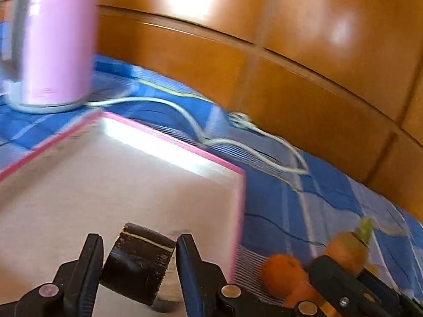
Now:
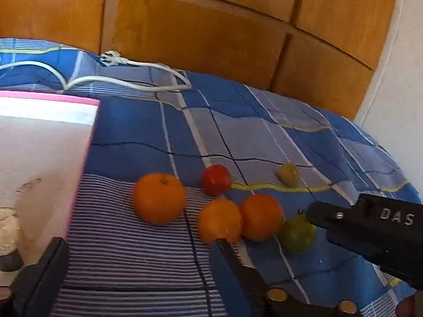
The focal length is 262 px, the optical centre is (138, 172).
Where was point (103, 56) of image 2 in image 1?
[233, 116]
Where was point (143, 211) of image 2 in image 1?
[270, 286]
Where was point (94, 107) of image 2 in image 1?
[238, 175]
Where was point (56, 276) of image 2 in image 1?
on the gripper
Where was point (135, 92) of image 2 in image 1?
[262, 164]
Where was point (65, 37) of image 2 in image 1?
[202, 86]
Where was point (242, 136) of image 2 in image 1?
[341, 229]
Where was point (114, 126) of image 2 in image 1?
[247, 196]
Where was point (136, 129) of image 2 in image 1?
[264, 203]
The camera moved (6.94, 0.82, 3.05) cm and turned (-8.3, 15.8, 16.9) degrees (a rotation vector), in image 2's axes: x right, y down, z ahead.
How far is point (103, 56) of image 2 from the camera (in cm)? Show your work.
Same point in image 1: (233, 116)
Lens distortion: too large to triangulate
Depth by eye ≈ 46.0 cm
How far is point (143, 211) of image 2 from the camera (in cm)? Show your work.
Same point in image 1: (270, 286)
Lens distortion: too large to triangulate
Depth by eye ≈ 18.7 cm
